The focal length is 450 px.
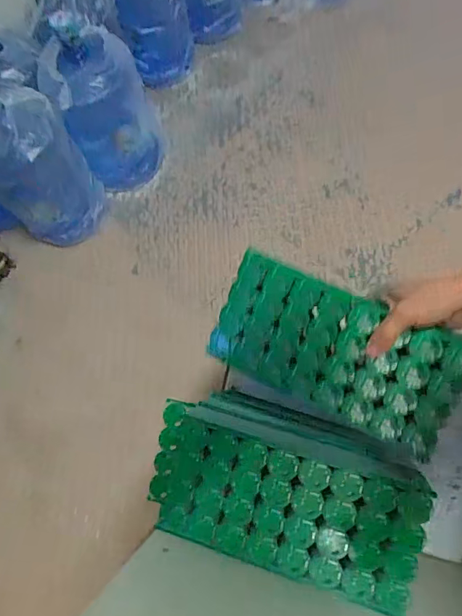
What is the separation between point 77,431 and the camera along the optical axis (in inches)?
41.33

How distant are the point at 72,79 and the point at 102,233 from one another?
0.411 metres

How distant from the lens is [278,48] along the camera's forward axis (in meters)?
1.490

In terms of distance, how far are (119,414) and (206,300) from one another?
38.3 cm

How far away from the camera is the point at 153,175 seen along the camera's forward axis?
4.598 ft

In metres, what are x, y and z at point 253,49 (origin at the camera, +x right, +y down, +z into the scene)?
(0.074, -0.852, 1.508)

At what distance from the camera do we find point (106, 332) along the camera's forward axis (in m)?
1.225

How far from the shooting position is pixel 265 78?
4.961ft

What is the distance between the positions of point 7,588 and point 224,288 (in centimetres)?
96.1

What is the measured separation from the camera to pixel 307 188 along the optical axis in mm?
1373

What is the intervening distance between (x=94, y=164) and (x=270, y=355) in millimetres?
987

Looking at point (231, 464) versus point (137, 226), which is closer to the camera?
point (231, 464)

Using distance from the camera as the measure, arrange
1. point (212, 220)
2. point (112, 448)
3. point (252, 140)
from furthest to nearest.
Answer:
point (252, 140), point (212, 220), point (112, 448)

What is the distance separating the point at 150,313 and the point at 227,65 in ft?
2.928

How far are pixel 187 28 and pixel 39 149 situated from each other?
0.776 m

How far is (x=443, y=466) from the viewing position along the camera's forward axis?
2.013 feet

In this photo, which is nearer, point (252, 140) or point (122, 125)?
point (122, 125)

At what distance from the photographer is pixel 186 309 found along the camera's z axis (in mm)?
1269

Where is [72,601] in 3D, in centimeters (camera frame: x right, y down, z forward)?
(-42.3, 78.5, 120.4)

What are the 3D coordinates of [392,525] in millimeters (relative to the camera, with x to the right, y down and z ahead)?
(161, 216, 451)

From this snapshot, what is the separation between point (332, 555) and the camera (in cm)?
46.0

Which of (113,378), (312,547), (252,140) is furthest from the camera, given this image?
(252,140)
